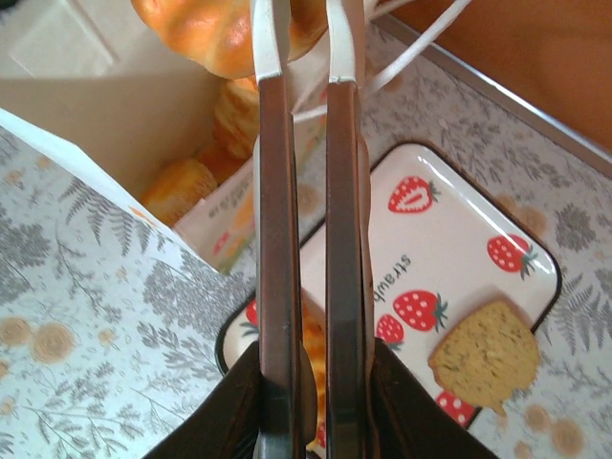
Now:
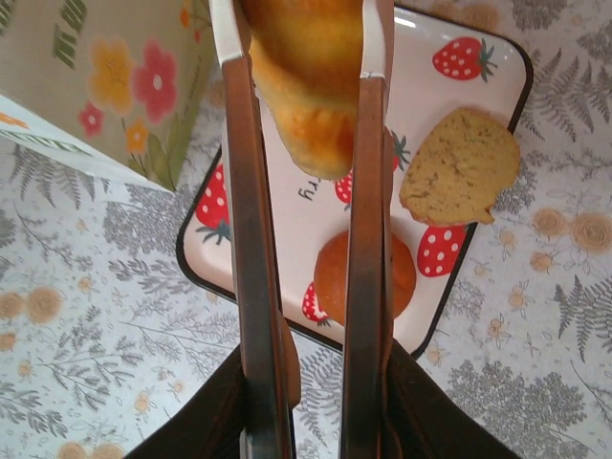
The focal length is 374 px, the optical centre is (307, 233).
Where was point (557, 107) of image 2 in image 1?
[568, 321]
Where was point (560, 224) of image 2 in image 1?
[545, 422]
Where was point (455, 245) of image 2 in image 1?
[462, 415]
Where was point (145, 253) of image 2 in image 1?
[180, 327]
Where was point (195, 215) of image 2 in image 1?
[245, 311]
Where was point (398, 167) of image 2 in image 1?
[434, 329]
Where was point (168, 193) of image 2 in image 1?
[221, 275]
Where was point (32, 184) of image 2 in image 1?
[83, 211]
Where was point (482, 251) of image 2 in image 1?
[479, 425]
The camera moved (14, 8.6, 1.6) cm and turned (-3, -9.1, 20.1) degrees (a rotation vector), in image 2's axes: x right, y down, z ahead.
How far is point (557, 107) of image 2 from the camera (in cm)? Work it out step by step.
Same point in image 1: (568, 321)
Lens distortion: small
Corrected for the turn = (568, 321) rotated by (3, 9.1, -20.1) degrees = (680, 193)
Parallax in x = 680 − 557 = 123 px
Pixels from centre = 680 − 307 = 373 px
Depth = (focal length × move right − pixels from centre × move ahead) / parallax = (374 × 14 − 373 × 1.6) / 123 = (5236 − 596.8) / 123 = 4639.2 / 123 = 37.7 cm
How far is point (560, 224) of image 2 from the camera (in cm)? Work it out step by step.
Same point in image 1: (545, 422)
Lens distortion: small
Corrected for the turn = (545, 422) rotated by (3, 9.1, -20.1) degrees = (688, 308)
Parallax in x = 688 − 560 = 128 px
Pixels from centre = 688 − 307 = 381 px
Depth = (focal length × move right − pixels from centre × move ahead) / parallax = (374 × 14 − 381 × 1.6) / 128 = (5236 − 609.6) / 128 = 4626.4 / 128 = 36.1 cm
